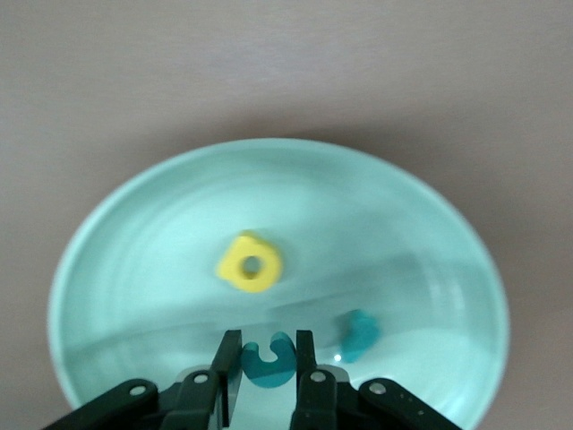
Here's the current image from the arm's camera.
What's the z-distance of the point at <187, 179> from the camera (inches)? 5.3 in
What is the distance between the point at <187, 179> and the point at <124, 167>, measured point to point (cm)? 3.7 cm
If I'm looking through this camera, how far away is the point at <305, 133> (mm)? 147 mm
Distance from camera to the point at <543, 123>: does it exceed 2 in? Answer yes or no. yes
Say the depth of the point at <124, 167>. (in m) 0.151 m
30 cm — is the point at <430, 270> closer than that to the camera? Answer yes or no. yes
